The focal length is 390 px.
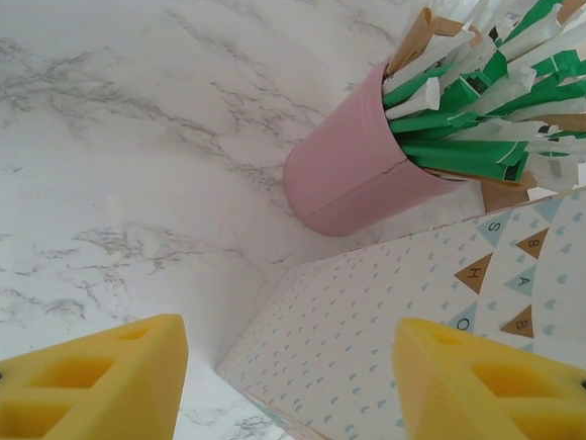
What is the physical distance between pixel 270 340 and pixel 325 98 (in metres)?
0.270

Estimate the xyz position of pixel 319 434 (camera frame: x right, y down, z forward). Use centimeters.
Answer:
(1.0, 7.8, 14.4)

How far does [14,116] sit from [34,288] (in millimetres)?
134

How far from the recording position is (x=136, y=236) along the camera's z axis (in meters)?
0.312

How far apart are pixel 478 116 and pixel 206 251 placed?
23.0 cm

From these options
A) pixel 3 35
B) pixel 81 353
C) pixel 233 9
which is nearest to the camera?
pixel 81 353

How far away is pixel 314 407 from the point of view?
158mm

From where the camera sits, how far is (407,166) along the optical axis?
24.1 centimetres

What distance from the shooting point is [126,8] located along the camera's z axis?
0.355 metres

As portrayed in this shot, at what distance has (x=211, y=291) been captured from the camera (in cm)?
32.6

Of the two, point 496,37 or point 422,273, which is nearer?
point 422,273

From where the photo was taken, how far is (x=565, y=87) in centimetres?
22.6

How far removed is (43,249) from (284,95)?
0.258 meters

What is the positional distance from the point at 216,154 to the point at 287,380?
8.78 inches

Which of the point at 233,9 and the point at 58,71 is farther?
the point at 233,9

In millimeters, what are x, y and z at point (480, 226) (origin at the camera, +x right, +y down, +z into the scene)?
(75, 2, 159)

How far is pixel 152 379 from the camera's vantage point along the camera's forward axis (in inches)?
2.93

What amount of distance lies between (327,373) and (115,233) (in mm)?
213

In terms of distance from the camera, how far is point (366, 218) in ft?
1.078

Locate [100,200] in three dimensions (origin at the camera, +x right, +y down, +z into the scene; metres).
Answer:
(-0.152, -0.015, 0.307)

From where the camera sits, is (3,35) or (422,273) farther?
(3,35)

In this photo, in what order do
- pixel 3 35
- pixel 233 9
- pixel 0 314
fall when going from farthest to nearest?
pixel 233 9
pixel 3 35
pixel 0 314

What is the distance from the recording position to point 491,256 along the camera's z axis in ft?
0.459
